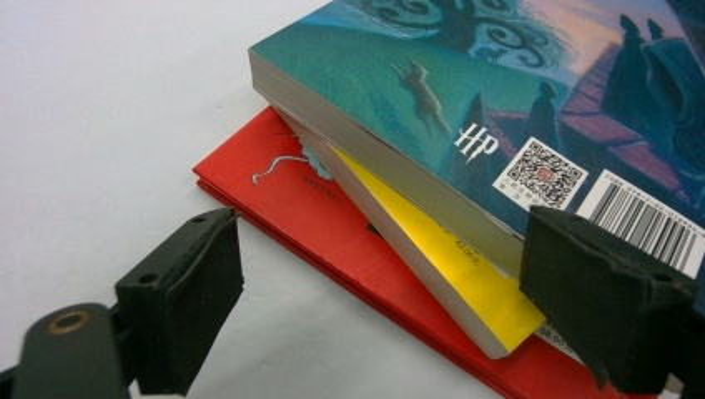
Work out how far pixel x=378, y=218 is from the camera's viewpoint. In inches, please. 5.0 in.
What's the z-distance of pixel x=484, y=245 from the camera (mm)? It's 110 mm away.
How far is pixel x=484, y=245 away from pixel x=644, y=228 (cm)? Best guess: 3.9 cm.
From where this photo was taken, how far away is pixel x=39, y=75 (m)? That's 0.185 m.
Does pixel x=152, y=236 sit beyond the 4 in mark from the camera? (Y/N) Y
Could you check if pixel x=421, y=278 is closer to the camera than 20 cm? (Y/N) Y
